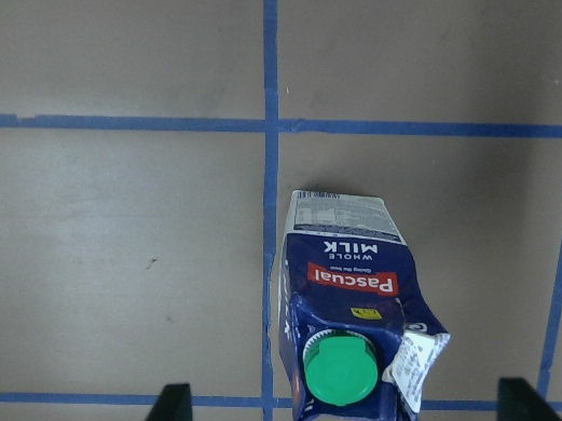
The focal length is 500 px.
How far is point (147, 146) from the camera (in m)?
0.379
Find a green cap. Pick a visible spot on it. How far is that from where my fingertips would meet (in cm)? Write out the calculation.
Where the fingertips would meet: at (342, 394), depth: about 16.0 cm
Green cap: at (341, 371), depth: about 21.1 cm
Ahead = object depth - fingertip depth = 21.1 - 16.0 = 5.1 cm
Right of the fingertips: about 0.3 cm
Down from the fingertips: about 1.0 cm
Total distance = sqrt(ahead^2 + right^2 + down^2) = sqrt(5.1^2 + 0.3^2 + 1.0^2) = 5.2 cm
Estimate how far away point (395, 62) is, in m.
0.365
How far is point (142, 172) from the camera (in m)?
0.384
